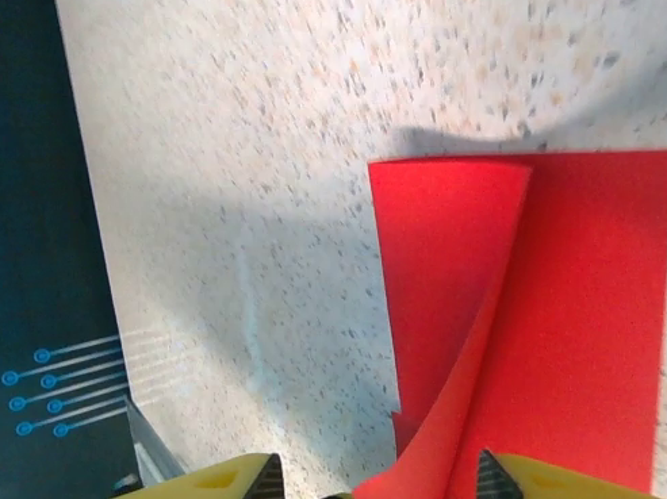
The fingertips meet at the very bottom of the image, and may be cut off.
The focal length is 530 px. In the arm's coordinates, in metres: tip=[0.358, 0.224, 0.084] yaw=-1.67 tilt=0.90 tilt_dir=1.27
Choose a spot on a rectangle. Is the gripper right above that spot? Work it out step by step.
Rectangle: pixel (587, 304)
Where the gripper would land: (611, 355)
Gap right in the image ≈ -0.007 m
Gap up in the image ≈ 0.012 m
Image right, in the arm's axes = (cos(yaw), sin(yaw)) = (cos(-1.67), sin(-1.67)) = (-0.099, -0.995)
Image up, in the arm's axes = (-sin(yaw), cos(yaw)) = (0.995, -0.099)
Move = gap right · image right + gap up · image up = -0.007 · (-0.099, -0.995) + 0.012 · (0.995, -0.099) = (0.013, 0.006) m
Goal = tip + move = (0.358, 0.224) + (0.013, 0.006) = (0.371, 0.230) m
Length of the move = √(0.013² + 0.006²) = 0.014 m
Lined up (within 0.02 m)? 0.014 < 0.02, so yes
